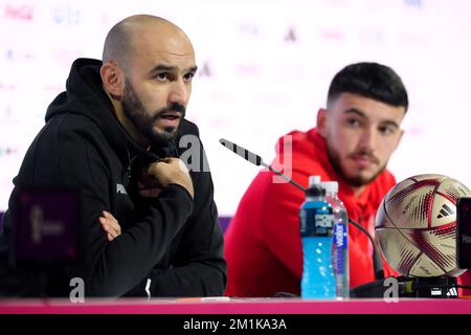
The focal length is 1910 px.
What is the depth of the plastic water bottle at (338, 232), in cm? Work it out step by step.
Edge pixels: (332, 181), (347, 298)
Real size ≈ 26.1 cm
Apparent size = √((347 - 332)² + (298 - 181)²) = 118 px
Distance from the camera = focal length × real size / apparent size = 1910 × 26.1 / 118 = 422.5 cm
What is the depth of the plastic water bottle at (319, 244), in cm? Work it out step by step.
Edge pixels: (315, 175), (318, 299)
Real size ≈ 26.0 cm
Apparent size = √((318 - 315)² + (299 - 175)²) = 124 px
Distance from the camera = focal length × real size / apparent size = 1910 × 26.0 / 124 = 400.5 cm
